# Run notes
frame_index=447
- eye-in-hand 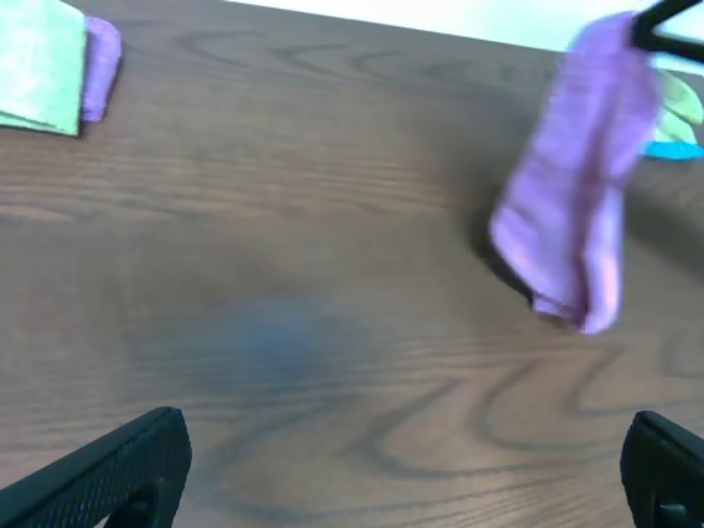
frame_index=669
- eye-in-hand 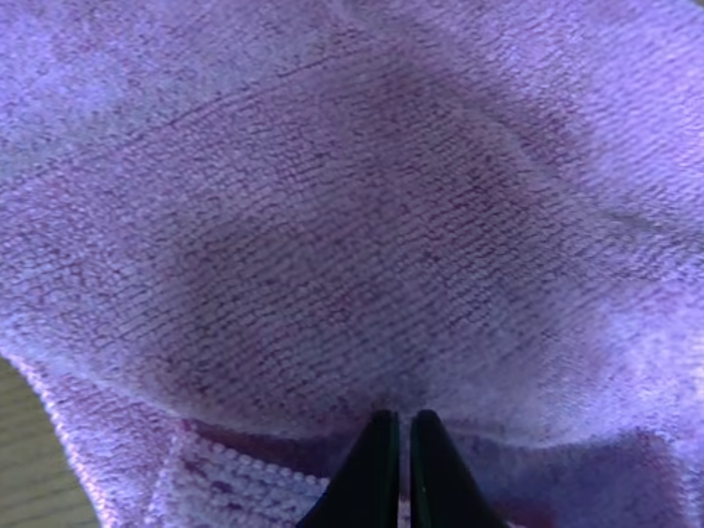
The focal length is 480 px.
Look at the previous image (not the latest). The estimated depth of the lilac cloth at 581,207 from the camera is 34.6 cm.
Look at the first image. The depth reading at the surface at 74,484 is 6.9 cm.
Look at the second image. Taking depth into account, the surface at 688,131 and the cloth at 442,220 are 6.5 cm apart.
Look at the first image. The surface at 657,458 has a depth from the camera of 7.8 cm.
